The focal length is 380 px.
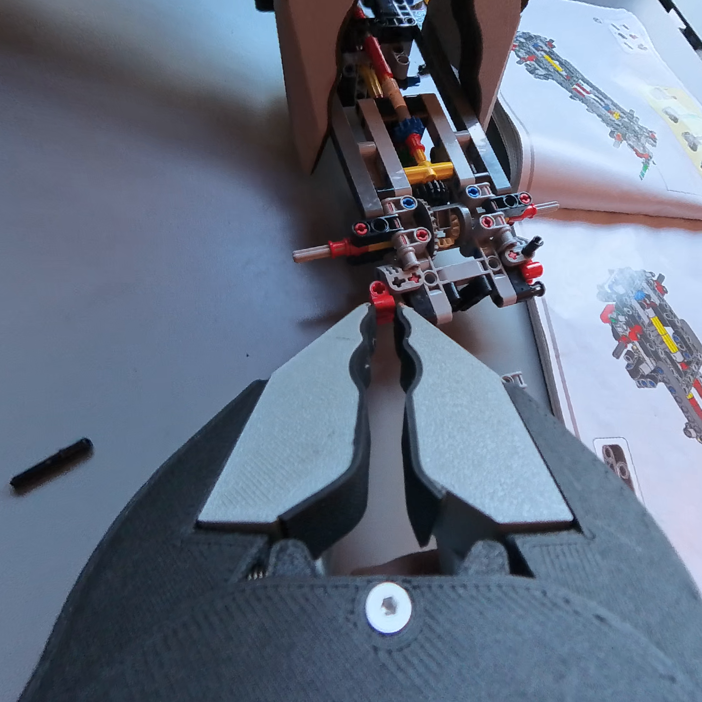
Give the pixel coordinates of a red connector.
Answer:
(382,303)

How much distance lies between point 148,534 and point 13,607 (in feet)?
0.358

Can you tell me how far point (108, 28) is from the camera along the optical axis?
0.795ft

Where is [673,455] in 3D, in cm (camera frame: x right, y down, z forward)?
(15.3, 4.9, 16.7)

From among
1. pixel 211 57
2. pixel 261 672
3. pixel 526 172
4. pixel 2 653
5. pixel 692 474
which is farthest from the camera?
pixel 211 57

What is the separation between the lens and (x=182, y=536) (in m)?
0.065

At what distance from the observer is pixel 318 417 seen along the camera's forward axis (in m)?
0.086

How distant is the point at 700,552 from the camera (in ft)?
0.497

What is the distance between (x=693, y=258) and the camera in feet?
0.714

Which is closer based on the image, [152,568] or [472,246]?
[152,568]

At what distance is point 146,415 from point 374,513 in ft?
0.317

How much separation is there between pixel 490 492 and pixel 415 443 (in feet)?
0.056

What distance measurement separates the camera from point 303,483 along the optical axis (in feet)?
0.235

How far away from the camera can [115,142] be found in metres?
0.209

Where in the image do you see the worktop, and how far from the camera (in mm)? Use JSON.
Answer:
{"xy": [104, 186], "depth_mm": 198}

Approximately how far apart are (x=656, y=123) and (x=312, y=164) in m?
0.261

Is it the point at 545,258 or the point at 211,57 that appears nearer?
the point at 545,258

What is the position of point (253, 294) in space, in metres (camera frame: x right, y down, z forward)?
(-0.044, -0.027, 0.183)

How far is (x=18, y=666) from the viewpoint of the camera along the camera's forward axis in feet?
0.413
